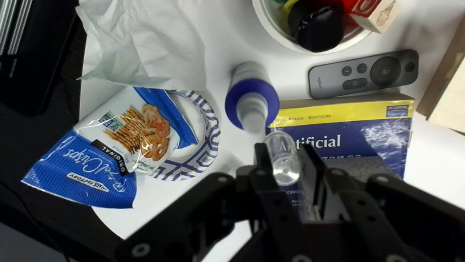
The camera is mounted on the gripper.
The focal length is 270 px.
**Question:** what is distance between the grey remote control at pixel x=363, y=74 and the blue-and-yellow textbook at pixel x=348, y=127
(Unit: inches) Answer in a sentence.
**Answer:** Measured in 3D, the distance from the grey remote control at pixel x=363, y=74 to the blue-and-yellow textbook at pixel x=348, y=127 is 2.9 in.

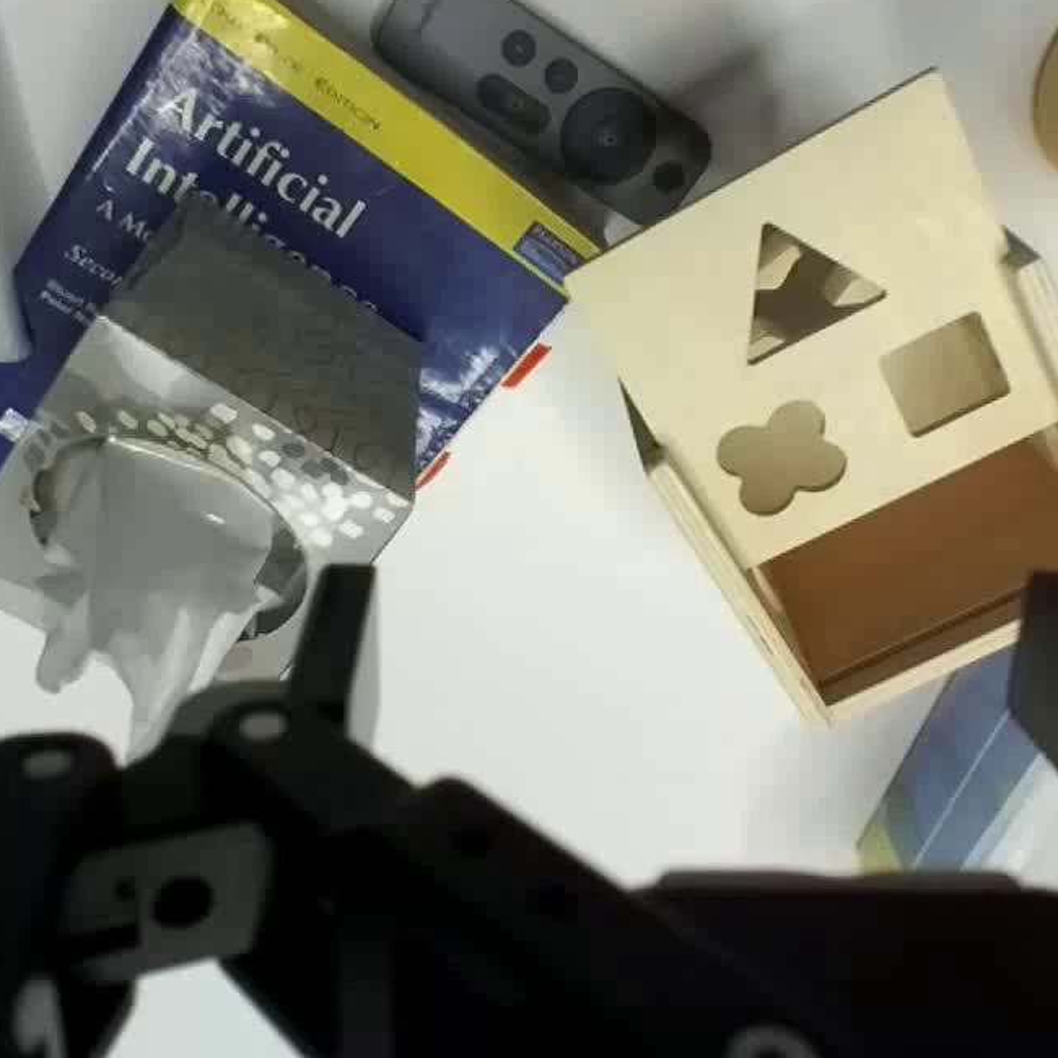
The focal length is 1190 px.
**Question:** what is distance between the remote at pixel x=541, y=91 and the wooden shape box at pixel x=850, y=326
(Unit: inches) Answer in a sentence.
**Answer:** Measured in 3D, the distance from the remote at pixel x=541, y=91 to the wooden shape box at pixel x=850, y=326 is 6.3 in.

